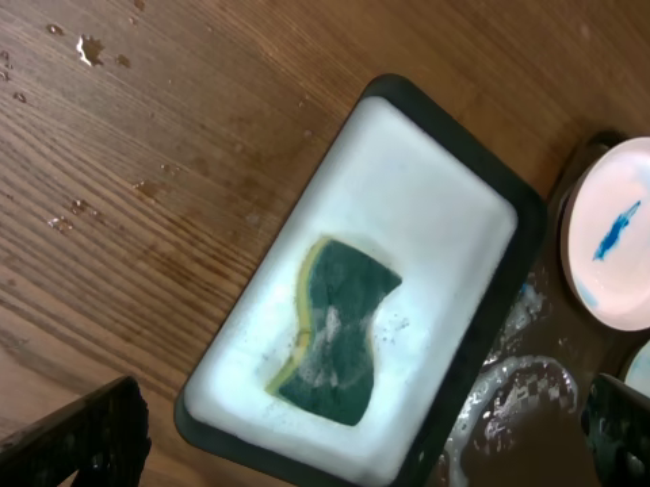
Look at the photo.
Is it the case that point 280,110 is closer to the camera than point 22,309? no
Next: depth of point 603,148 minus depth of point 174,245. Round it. roughly 11 cm
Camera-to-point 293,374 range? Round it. roughly 31 cm
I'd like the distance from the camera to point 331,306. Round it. roughly 32 cm
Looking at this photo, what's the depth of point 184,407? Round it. roughly 30 cm
